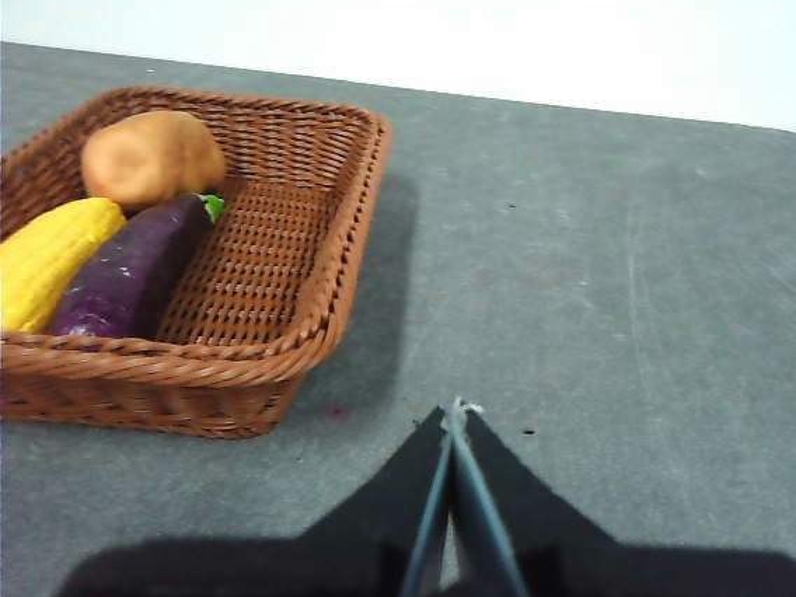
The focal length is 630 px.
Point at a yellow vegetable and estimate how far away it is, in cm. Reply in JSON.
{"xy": [45, 252], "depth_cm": 28.3}
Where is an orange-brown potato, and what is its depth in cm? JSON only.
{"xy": [147, 157], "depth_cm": 35.4}
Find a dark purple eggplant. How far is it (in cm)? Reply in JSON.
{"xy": [117, 294], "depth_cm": 26.7}
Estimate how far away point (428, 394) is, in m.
0.312
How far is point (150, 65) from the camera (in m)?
0.687
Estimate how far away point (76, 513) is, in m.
0.237
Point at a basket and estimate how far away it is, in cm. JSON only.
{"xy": [259, 307], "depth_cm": 33.6}
